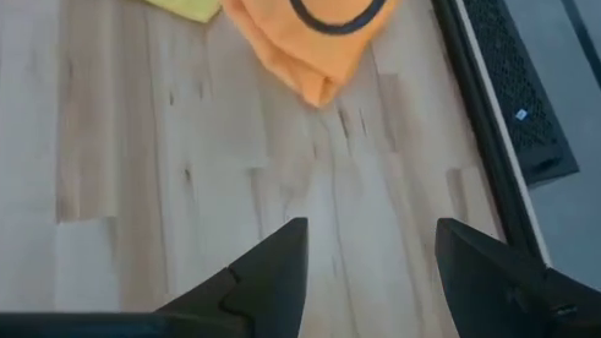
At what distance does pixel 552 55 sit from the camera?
1.627m

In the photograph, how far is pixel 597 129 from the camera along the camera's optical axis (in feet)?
5.035

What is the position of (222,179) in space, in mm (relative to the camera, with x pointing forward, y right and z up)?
(365, -69, -9)

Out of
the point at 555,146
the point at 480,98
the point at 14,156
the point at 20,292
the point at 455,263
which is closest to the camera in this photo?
the point at 455,263

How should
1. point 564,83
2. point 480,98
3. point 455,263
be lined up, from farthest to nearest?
1. point 564,83
2. point 480,98
3. point 455,263

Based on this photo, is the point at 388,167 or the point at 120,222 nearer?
the point at 120,222

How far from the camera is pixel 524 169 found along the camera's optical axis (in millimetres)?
735

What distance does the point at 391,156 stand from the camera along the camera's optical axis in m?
0.399

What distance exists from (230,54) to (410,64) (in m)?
0.197

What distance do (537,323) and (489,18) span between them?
944 millimetres

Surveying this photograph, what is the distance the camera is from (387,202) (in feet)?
1.257

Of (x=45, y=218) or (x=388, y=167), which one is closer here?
(x=45, y=218)

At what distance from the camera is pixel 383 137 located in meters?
0.404

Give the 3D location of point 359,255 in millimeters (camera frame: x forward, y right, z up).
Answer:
(362, 55, -79)

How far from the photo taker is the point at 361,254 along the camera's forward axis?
363mm

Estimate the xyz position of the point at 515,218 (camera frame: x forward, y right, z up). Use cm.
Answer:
(38.6, 22.0, -5.1)

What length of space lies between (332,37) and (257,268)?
350 millimetres

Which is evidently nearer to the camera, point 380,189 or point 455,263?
point 455,263

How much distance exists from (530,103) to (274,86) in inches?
24.89

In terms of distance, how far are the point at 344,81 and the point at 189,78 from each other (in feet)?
0.500

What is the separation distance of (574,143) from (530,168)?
3.266ft

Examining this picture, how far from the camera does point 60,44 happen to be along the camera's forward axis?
38.1cm

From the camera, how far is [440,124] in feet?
1.381
